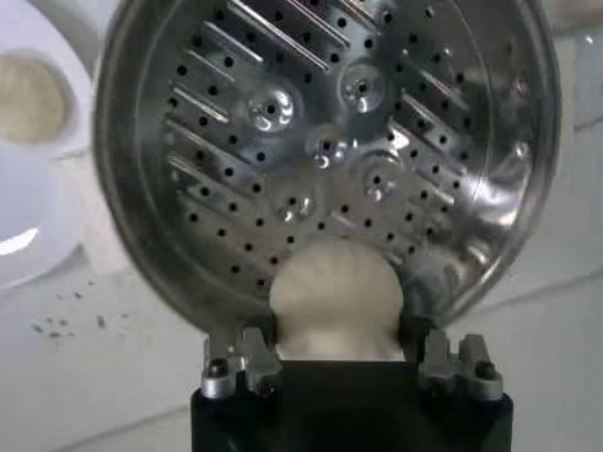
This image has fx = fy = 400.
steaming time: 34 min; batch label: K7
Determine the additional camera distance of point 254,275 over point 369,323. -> 11.8 centimetres more distance.
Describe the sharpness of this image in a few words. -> Slightly blurry and soft.
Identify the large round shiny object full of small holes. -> It looks like a metal steamer tray.
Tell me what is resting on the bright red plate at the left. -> The plate at the left is white, not red, and a pale, round, dough-like item rests on it.
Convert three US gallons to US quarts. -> Three US gallons equal 12 US quarts.
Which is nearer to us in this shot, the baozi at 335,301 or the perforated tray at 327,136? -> The baozi is nearer the lens.
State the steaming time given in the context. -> 34 minutes
